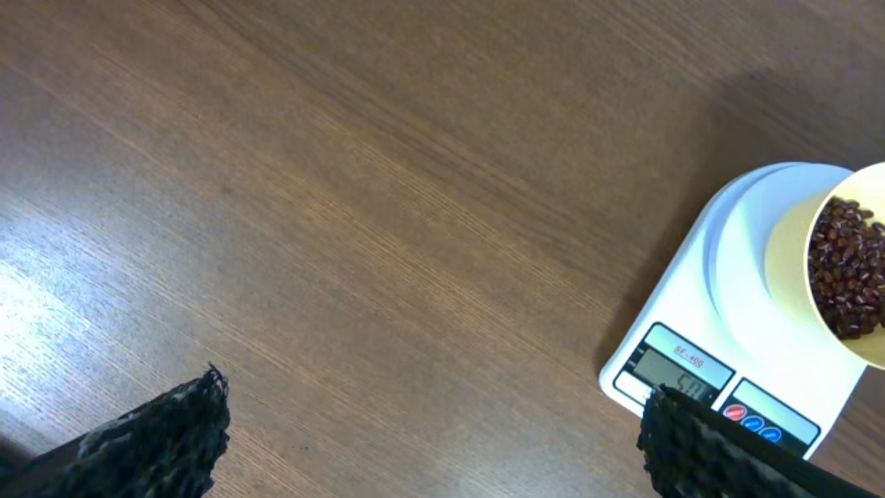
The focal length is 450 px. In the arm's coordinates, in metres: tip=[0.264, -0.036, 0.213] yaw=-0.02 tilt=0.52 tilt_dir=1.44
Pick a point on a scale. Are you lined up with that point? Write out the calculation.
Scale: at (705, 346)
Where the gripper would land: (421, 316)
Error right in the picture: about 0.196 m
Error up in the picture: about -0.017 m
Picture right, in the arm's axes = (cos(yaw), sin(yaw)) = (cos(-0.02), sin(-0.02)) = (1.000, -0.020)
Picture up, in the arm's axes = (-sin(yaw), cos(yaw)) = (0.020, 1.000)
Move = error right * picture right + error up * picture up = 0.196 * (1.000, -0.020) + (-0.017) * (0.020, 1.000) = (0.196, -0.021) m
New position = tip + move = (0.264, -0.036) + (0.196, -0.021) = (0.460, -0.057) m
Length of the move = sqrt(0.196^2 + (-0.021)^2) = 0.197 m
Lined up (within 0.02 m)? 0.197 >= 0.02, so no
